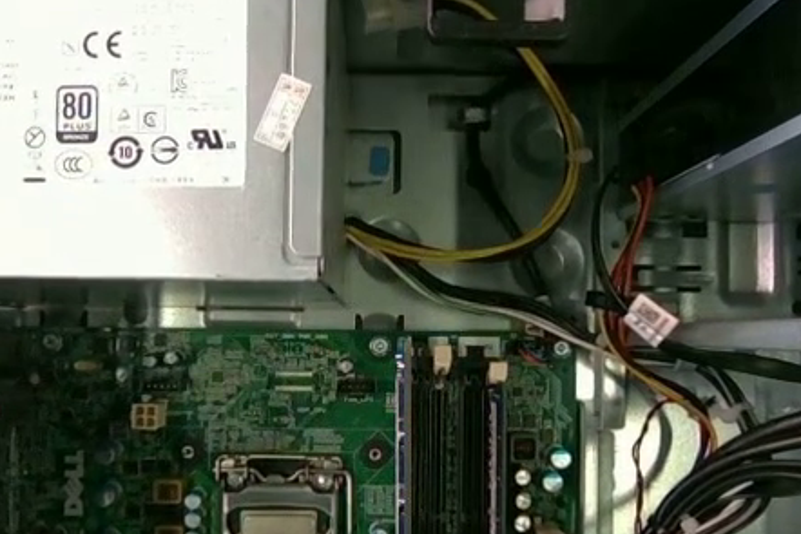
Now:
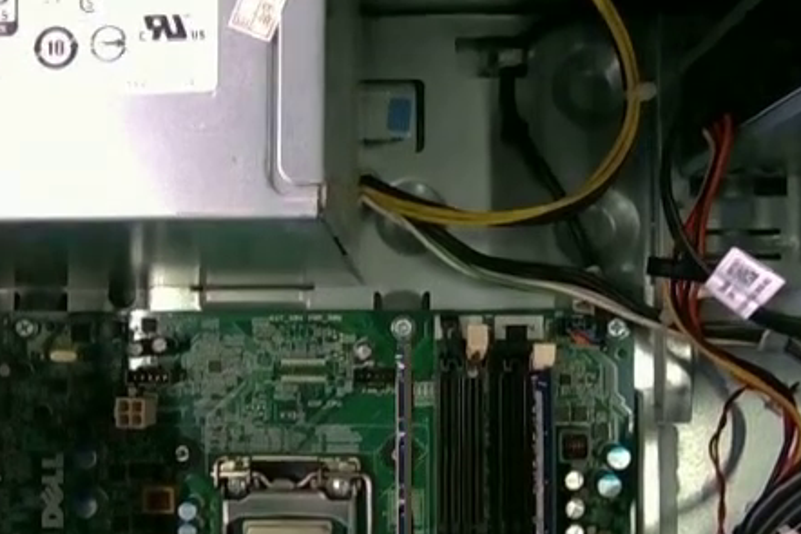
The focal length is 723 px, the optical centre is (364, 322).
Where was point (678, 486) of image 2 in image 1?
[614, 482]
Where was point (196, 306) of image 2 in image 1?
[201, 324]
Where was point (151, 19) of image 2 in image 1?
[196, 132]
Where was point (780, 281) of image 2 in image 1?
[675, 320]
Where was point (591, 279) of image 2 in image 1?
[541, 307]
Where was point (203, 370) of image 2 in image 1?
[207, 379]
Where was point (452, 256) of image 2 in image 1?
[422, 285]
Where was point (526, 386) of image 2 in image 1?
[484, 397]
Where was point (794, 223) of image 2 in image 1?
[713, 261]
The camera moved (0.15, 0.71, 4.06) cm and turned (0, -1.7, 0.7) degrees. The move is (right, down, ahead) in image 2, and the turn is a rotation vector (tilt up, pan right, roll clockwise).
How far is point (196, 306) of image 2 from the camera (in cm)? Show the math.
Match in image 1: (201, 324)
Lens distortion: small
With the camera's turn undone = (201, 324) rotated by (0, 1.7, -0.7) degrees = (223, 326)
Disparity in x = 223 - 196 = 27 px
Pixels from centre = 223 - 364 = -141 px
Depth = (focal length * move right - pixels from centre * move ahead) / disparity = (723 * 0.15 - (-141) * 4.06) / 27 = (108.45 - (-572.46)) / 27 = 680.91 / 27 = 25.2 cm
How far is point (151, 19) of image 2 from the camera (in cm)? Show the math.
Match in image 1: (196, 132)
Lens distortion: small
With the camera's turn undone = (196, 132) rotated by (0, 1.7, -0.7) degrees = (216, 135)
Disparity in y = 135 - 19 = 116 px
Pixels from centre = 135 - 322 = -187 px
Depth = (focal length * move down - pixels from centre * move ahead) / disparity = (723 * 0.71 - (-187) * 4.06) / 116 = (513.33 - (-759.22)) / 116 = 1272.55 / 116 = 11.0 cm
